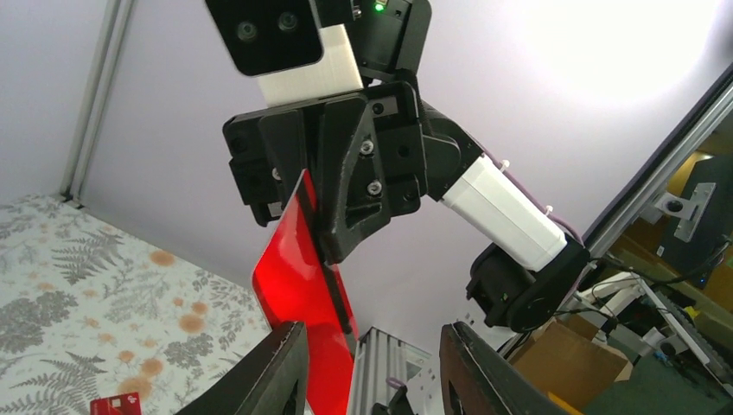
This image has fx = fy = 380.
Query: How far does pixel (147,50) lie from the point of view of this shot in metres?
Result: About 0.696 meters.
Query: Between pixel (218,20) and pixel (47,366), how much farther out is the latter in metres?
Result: About 0.331 meters.
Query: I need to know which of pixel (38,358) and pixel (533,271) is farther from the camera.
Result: Pixel (38,358).
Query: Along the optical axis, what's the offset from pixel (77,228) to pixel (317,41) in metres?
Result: About -0.537 meters.
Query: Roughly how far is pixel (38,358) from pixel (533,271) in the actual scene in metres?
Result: About 0.631 meters.
